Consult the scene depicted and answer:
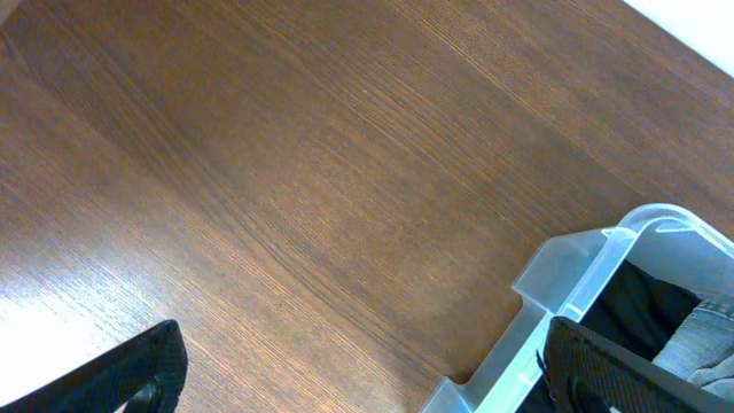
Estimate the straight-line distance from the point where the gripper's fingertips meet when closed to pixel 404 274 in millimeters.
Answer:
261

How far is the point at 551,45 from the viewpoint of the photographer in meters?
0.366

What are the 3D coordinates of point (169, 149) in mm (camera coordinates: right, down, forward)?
(-195, -56, 363)

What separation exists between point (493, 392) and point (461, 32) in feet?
1.050

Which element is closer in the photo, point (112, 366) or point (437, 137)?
point (112, 366)

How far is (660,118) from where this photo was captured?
35.9cm

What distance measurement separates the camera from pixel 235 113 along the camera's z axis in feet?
1.196

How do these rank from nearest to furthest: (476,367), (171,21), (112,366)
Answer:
(112,366)
(476,367)
(171,21)

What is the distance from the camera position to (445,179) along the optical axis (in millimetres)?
358

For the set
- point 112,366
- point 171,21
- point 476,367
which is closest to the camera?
point 112,366

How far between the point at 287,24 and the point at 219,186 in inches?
6.87

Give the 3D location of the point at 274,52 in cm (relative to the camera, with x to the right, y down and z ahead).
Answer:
(-9.3, -15.4, 36.8)

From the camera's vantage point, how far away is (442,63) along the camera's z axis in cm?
36.6

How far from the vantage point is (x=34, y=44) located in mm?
371

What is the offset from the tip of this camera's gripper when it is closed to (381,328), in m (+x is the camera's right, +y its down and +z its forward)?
(0.013, 0.080, 0.254)

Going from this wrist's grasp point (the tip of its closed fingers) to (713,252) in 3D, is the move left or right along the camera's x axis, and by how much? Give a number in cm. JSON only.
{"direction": "right", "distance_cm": 21.4}

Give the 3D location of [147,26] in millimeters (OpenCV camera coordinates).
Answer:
(-223, -182, 372)

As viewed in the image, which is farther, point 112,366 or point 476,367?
point 476,367

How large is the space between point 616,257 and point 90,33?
499mm

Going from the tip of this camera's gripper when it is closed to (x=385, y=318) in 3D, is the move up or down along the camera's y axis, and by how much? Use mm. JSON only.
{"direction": "down", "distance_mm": 70}

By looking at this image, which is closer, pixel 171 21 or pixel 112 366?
pixel 112 366

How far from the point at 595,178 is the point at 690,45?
0.539ft

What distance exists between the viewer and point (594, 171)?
357 millimetres

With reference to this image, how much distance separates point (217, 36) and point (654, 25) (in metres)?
0.435

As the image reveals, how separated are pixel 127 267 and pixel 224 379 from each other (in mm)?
141

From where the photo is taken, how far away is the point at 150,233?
357 millimetres

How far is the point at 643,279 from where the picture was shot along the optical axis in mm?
335
